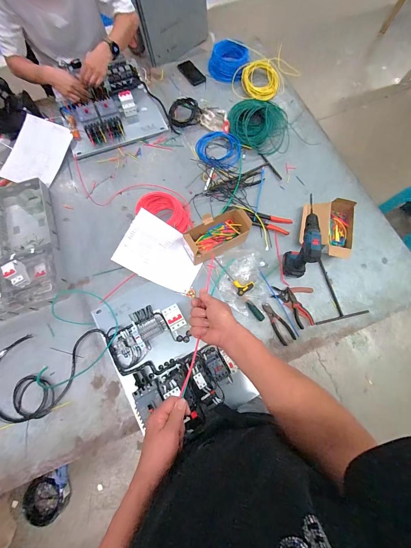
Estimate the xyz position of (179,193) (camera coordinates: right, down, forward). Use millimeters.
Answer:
(-103, -318, 1011)

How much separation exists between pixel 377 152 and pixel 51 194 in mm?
2199

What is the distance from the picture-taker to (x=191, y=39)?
6.614 feet

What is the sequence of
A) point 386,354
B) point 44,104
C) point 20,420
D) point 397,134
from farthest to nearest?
point 397,134, point 386,354, point 44,104, point 20,420

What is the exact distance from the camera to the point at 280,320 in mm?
879

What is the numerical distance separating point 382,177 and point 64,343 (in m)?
2.322

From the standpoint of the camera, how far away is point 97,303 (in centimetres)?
88.1

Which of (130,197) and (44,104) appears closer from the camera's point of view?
(130,197)

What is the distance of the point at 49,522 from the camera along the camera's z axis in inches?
45.07

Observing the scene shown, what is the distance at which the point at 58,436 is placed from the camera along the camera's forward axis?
2.516 feet

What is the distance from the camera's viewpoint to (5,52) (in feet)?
3.463

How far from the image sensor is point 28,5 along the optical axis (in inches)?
39.55

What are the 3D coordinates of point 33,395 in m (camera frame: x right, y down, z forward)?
(-0.529, 0.373, 0.791)

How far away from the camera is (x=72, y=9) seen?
3.484ft

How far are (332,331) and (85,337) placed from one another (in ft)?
2.700

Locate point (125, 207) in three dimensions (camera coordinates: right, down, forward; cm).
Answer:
(-31.7, -26.6, 102.0)

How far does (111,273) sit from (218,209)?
473mm

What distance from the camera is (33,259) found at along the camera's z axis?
877 mm

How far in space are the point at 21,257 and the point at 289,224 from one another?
3.159 ft

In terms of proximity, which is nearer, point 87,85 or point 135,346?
point 135,346

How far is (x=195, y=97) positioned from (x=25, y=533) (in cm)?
211.7

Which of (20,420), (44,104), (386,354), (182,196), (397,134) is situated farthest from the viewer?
(397,134)

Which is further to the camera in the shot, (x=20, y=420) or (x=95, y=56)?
(x=95, y=56)
